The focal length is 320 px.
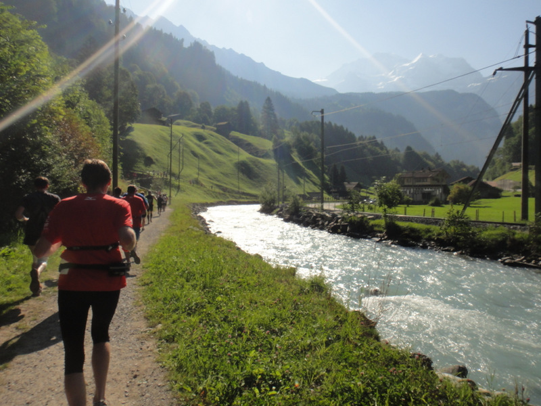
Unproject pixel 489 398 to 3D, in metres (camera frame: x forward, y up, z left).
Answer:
(4.84, -2.95, -3.31)

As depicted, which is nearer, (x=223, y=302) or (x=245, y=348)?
(x=245, y=348)

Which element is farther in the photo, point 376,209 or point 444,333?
point 376,209

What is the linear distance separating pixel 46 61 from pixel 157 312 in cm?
1590

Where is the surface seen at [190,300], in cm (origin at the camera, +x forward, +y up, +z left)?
(708, -214, 177)

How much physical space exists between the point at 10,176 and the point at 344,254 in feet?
64.7

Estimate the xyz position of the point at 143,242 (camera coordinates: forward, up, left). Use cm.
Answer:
(1611, -198, 636)

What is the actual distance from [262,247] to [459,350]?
1644cm

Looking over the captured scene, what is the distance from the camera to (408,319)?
1114cm

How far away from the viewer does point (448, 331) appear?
1031cm

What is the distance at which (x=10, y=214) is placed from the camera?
1287 centimetres

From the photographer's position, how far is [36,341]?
5.27 meters

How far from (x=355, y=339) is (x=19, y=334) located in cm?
594

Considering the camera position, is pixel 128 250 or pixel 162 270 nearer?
pixel 128 250

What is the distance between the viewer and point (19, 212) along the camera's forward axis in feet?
21.4

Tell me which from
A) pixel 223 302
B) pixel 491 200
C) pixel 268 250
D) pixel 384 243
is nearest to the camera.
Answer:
pixel 223 302

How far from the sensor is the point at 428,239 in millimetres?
29203

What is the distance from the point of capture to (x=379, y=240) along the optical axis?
105 ft

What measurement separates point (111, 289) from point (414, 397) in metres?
3.98

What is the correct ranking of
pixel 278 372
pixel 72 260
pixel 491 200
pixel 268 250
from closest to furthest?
pixel 72 260 → pixel 278 372 → pixel 268 250 → pixel 491 200

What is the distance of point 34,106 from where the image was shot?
14492 mm

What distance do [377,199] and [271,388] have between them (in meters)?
36.0

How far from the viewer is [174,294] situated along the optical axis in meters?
7.51
